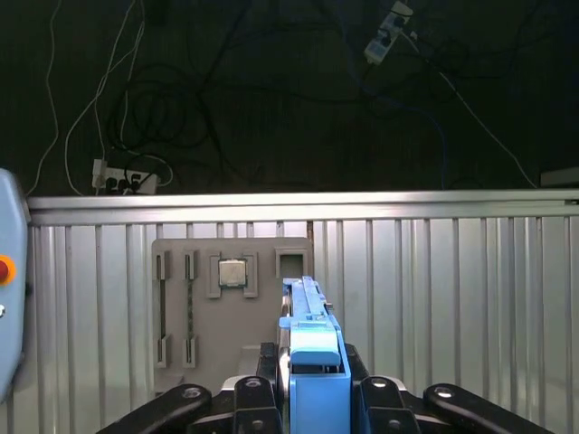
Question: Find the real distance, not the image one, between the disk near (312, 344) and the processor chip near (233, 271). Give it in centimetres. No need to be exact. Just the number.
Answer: 33

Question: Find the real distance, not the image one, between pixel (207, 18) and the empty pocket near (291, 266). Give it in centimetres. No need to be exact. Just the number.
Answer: 121

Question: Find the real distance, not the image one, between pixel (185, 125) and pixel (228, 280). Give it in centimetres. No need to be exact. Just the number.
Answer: 100

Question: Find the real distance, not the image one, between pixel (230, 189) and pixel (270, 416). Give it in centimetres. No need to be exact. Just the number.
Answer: 125

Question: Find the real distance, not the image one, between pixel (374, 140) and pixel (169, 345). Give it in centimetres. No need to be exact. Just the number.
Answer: 110

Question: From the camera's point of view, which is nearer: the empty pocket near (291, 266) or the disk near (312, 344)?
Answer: disk

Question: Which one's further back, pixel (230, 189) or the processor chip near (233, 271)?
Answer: pixel (230, 189)

